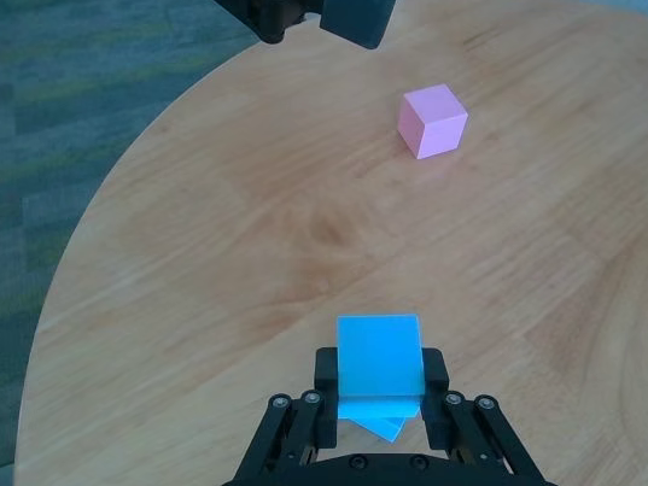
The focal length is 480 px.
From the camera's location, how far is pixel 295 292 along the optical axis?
25.5 cm

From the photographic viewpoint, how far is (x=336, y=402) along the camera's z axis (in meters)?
0.147

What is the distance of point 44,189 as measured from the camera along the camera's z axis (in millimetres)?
1196

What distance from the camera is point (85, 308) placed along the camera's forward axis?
25.0 centimetres

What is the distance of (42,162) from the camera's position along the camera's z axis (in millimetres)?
1245

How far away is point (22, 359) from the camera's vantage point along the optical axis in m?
0.970

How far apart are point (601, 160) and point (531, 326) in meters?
0.139

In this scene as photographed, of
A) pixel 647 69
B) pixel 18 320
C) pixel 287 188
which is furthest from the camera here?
pixel 18 320

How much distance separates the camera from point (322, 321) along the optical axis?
246 millimetres

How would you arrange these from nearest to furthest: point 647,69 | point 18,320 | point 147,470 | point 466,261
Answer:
point 147,470 → point 466,261 → point 647,69 → point 18,320

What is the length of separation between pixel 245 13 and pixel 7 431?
3.410 ft

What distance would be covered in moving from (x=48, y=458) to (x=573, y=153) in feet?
1.115

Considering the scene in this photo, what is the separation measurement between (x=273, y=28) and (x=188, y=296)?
164mm

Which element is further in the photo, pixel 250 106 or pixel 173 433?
pixel 250 106

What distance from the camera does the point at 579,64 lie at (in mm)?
360

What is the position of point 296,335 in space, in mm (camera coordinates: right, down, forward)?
(-14, 47, 242)

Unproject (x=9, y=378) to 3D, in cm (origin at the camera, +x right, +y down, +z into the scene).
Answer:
(-61.3, 26.3, 95.2)

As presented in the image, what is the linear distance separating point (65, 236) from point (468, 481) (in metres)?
1.199

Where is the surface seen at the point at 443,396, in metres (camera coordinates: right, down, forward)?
(0.036, 0.047, 0.144)

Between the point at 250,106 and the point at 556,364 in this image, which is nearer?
the point at 556,364

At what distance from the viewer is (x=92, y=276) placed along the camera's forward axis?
0.852 feet

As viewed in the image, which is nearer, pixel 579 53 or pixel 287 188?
pixel 287 188

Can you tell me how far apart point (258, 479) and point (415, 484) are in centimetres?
3.5
